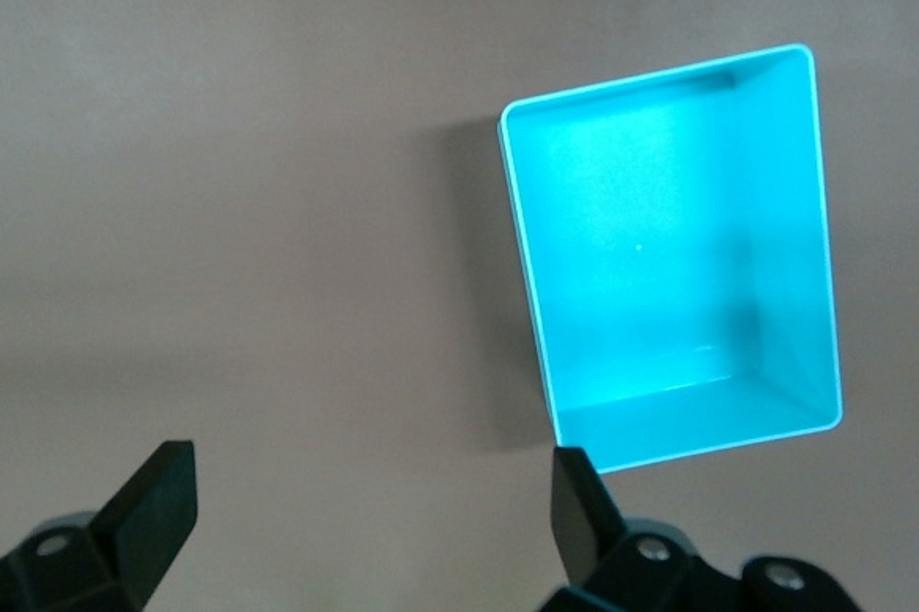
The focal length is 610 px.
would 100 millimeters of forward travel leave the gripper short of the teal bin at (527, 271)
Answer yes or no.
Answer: Yes.
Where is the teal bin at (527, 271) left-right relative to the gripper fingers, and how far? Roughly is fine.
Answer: Probably 105 millimeters to the right.
